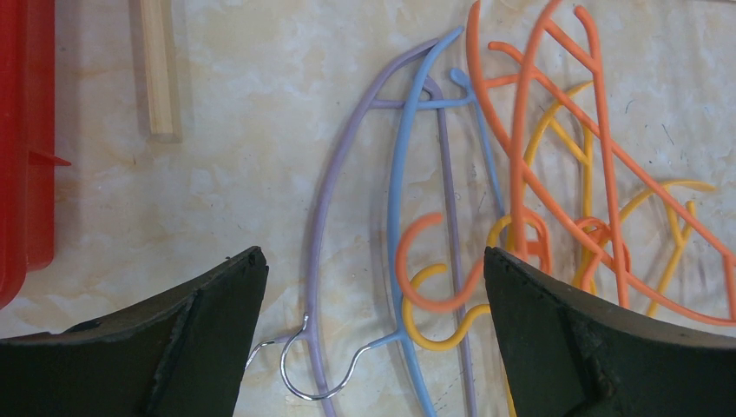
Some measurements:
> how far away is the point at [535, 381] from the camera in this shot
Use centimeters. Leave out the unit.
10.1
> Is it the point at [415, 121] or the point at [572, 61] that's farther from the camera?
point at [572, 61]
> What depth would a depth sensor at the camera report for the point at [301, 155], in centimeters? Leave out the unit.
26.2
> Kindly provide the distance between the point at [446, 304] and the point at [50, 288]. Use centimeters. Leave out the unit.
25.0
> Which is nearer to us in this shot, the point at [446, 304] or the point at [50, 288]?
point at [50, 288]
